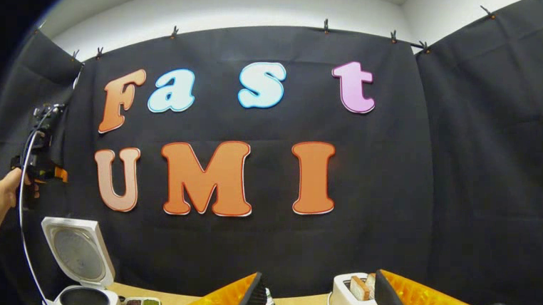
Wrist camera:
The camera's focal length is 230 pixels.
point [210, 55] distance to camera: 0.942 m
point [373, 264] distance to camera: 0.747 m
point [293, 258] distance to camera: 0.771 m
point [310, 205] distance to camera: 0.806 m
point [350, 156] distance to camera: 0.835 m
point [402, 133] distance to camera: 0.848 m
